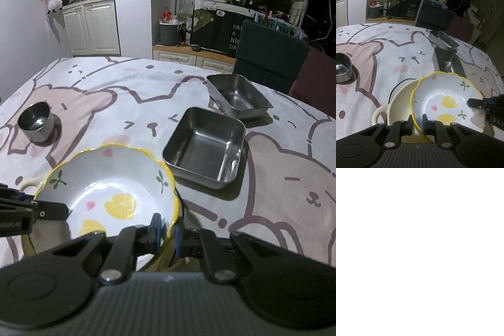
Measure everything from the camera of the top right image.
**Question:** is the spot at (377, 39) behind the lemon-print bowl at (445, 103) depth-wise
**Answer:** yes

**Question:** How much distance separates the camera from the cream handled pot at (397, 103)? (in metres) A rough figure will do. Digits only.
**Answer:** 0.18

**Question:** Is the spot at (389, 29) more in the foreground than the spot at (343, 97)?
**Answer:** no

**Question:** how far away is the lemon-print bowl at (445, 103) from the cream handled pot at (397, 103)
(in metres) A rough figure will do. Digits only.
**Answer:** 0.10

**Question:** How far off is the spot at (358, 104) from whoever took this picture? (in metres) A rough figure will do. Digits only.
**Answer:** 0.20

